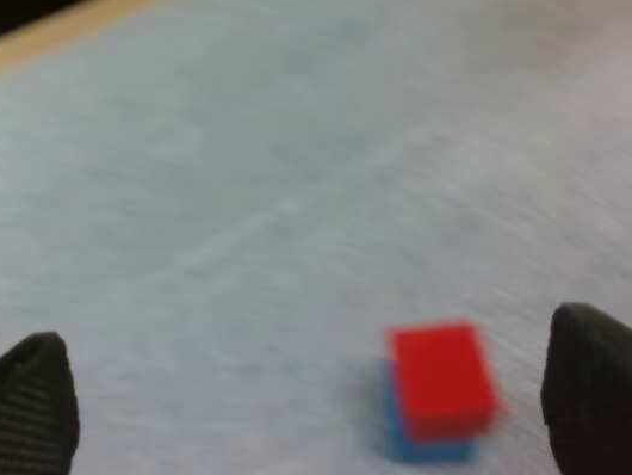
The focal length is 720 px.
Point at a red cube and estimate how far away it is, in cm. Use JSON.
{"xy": [447, 396], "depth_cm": 31.1}
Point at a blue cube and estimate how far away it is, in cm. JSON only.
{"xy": [406, 450], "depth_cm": 34.3}
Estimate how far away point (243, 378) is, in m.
0.396
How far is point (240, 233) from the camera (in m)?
0.453
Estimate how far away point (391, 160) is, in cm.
46.9
